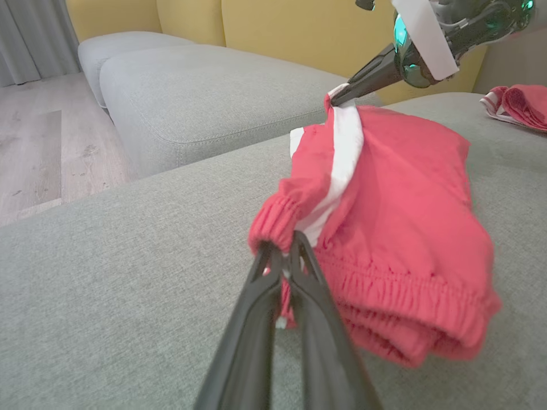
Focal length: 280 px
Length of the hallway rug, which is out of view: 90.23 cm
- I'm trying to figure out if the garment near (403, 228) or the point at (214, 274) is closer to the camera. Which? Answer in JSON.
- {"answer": "garment near (403, 228)"}
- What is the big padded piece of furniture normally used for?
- Sitting or lounging
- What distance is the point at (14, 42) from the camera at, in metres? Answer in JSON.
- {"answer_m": 2.399}
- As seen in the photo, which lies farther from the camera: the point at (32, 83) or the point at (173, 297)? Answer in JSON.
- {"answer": "point at (32, 83)"}
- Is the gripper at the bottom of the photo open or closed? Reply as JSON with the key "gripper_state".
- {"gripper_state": "closed"}
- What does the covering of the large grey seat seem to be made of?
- Woven fabric
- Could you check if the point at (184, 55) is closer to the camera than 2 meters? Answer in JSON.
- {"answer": true}
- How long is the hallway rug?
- 90.23 cm
